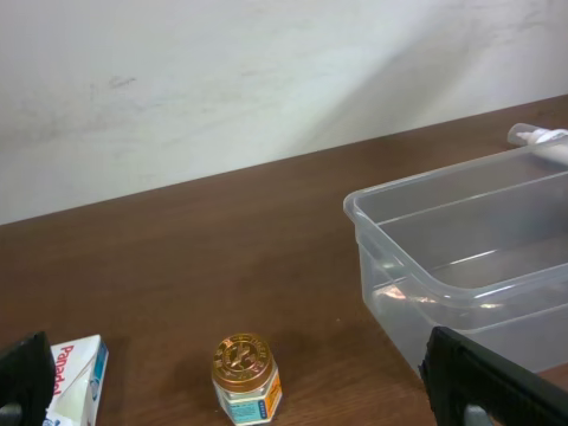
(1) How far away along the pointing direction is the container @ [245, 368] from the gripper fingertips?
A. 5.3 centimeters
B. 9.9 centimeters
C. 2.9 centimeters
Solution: B.
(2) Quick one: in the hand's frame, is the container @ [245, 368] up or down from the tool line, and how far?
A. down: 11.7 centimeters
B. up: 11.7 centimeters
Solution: A.
